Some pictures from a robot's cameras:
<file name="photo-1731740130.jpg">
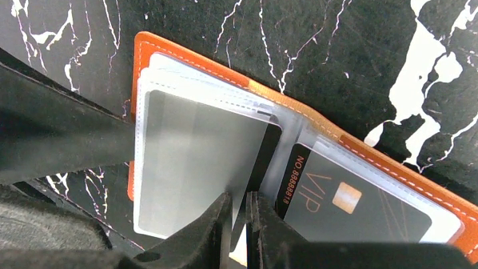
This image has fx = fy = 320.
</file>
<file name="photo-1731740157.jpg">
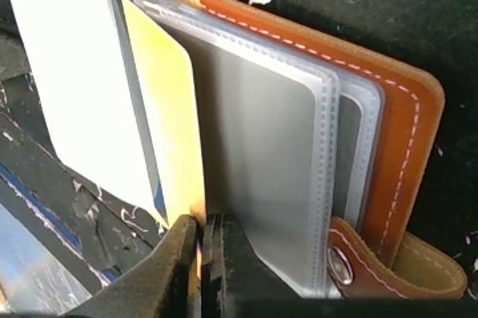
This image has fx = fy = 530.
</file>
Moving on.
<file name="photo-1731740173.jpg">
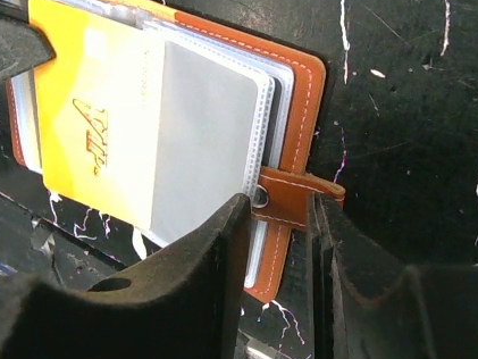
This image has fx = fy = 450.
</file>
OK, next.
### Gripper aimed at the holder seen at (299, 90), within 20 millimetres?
No

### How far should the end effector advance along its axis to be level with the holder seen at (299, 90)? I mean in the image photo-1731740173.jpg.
21 millimetres

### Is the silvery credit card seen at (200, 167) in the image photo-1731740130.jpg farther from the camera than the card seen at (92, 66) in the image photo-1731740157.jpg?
No

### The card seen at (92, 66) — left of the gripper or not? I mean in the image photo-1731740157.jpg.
Yes

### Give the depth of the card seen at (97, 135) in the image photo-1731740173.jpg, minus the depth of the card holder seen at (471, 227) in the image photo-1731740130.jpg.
65 millimetres

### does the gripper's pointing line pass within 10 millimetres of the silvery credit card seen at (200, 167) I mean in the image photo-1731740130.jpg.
No

